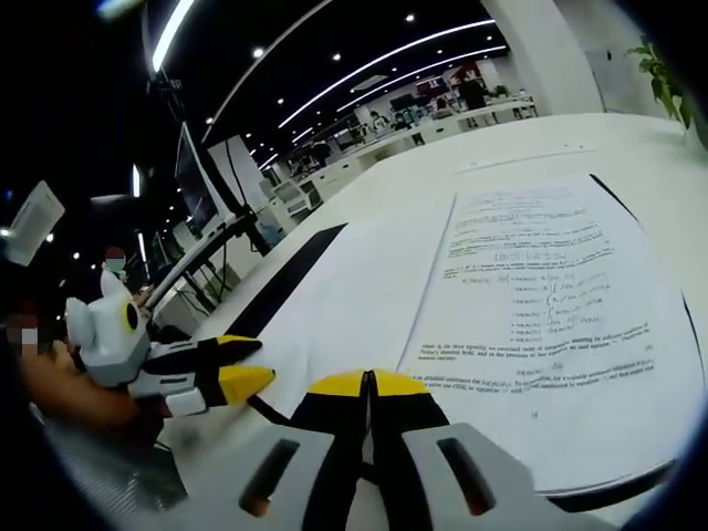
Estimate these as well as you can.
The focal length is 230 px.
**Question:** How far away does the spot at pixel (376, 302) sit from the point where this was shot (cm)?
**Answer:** Approx. 18.2 centimeters.

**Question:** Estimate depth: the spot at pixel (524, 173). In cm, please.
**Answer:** Approx. 25.1 centimeters.

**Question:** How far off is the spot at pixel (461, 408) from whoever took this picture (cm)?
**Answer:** Approx. 8.4 centimeters.

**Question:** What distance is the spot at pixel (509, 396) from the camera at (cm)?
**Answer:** Approx. 7.6 centimeters.

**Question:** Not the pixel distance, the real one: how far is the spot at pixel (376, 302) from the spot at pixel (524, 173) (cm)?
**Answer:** Approx. 28.1 centimeters.

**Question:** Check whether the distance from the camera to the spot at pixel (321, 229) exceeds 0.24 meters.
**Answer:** Yes.

